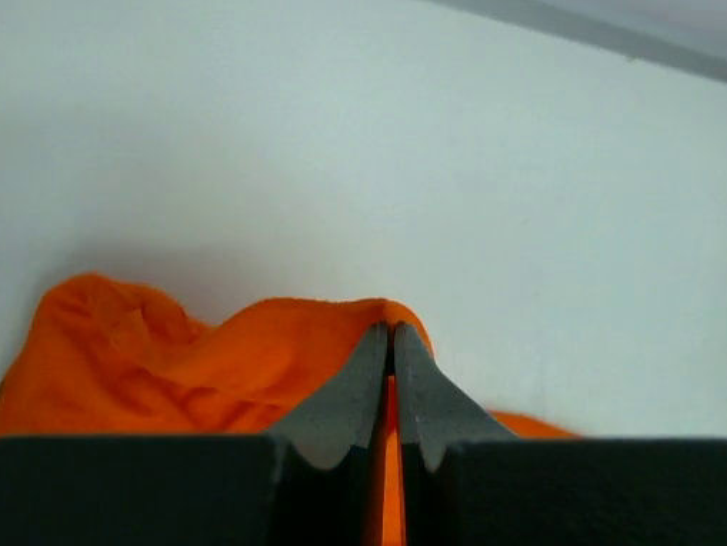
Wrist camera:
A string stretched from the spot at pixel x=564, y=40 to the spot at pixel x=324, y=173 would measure 223 millimetres.
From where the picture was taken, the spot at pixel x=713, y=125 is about 468 millimetres away.
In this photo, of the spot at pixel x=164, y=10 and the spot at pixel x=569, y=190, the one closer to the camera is the spot at pixel x=164, y=10.
